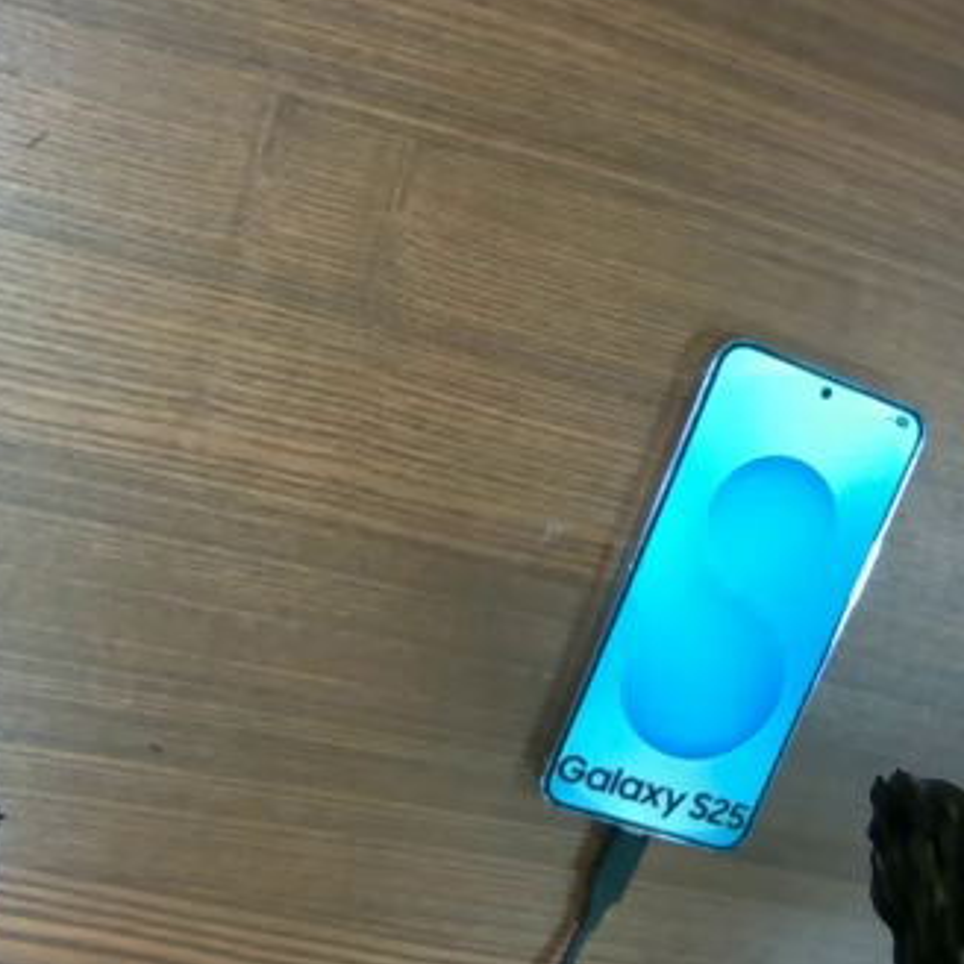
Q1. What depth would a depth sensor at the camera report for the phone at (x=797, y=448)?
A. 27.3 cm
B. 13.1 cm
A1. A

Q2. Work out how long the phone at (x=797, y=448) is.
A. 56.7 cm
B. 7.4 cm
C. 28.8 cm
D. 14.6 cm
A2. D

